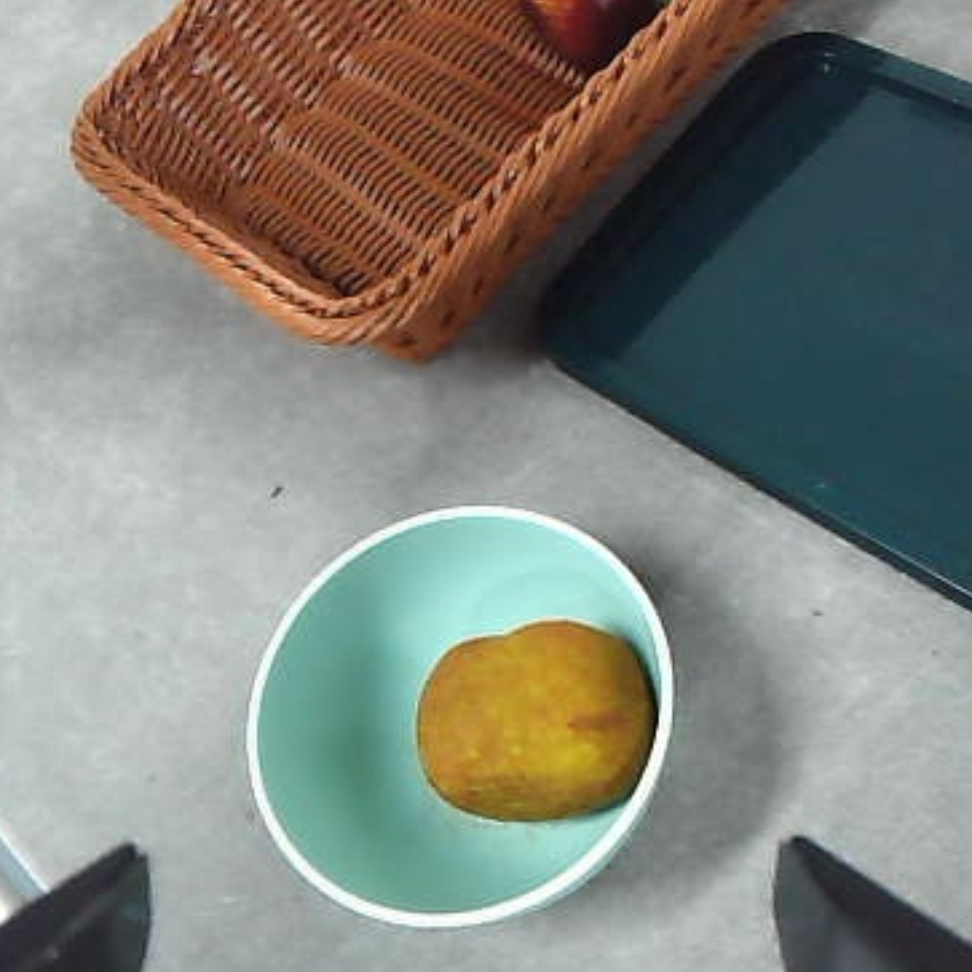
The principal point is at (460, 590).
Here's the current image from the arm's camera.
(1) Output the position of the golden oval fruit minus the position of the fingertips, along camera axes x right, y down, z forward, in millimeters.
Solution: [20, 4, 197]
